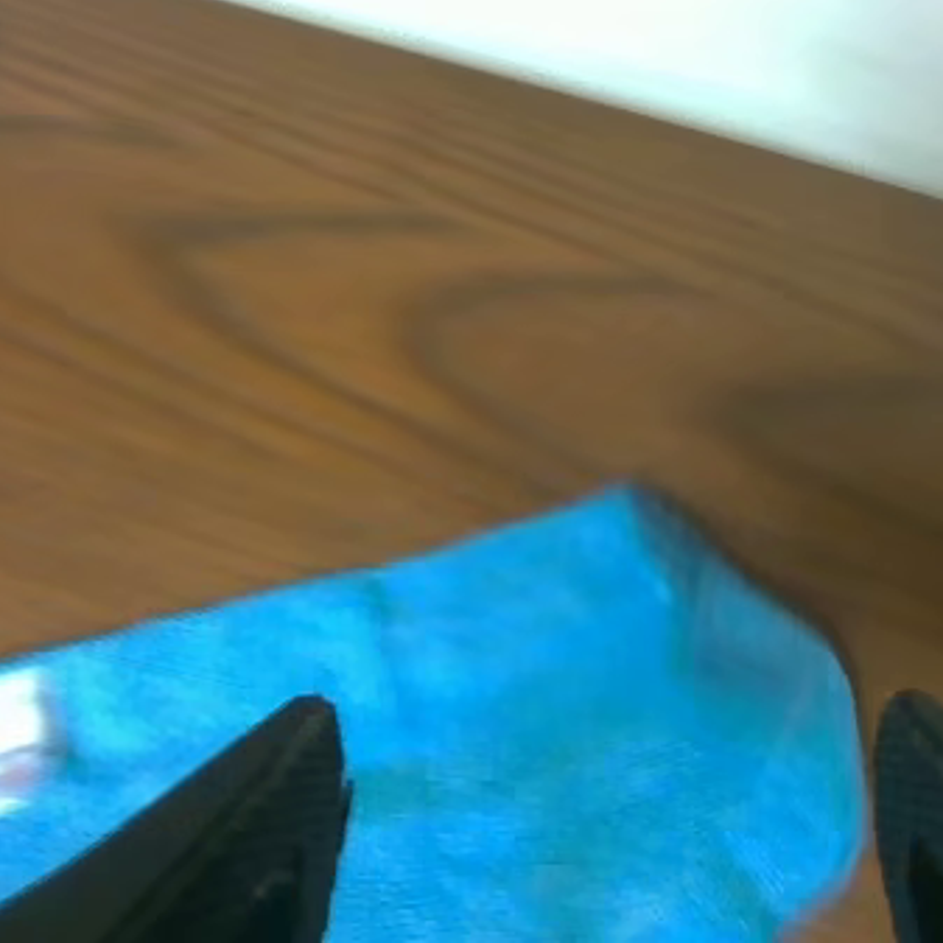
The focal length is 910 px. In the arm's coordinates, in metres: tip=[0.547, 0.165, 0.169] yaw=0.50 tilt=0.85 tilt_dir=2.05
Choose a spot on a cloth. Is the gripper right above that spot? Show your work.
Cloth: at (594, 706)
Where the gripper would land: (578, 811)
Error right in the picture ~ 0.004 m
Error up in the picture ~ 0.028 m
Picture right, in the arm's axes = (cos(yaw), sin(yaw)) = (cos(0.50), sin(0.50)) = (0.878, 0.479)
Picture up, in the arm's axes = (-sin(yaw), cos(yaw)) = (-0.479, 0.878)
Move = error right * picture right + error up * picture up = 0.004 * (0.878, 0.479) + 0.028 * (-0.479, 0.878) = (-0.010, 0.027) m
Target = tip + move = (0.547, 0.165) + (-0.010, 0.027) = (0.537, 0.192) m
Length of the move = sqrt((-0.010)**2 + 0.027**2) = 0.029 m
Lined up (within 0.02 m)? 0.029 >= 0.02, so no
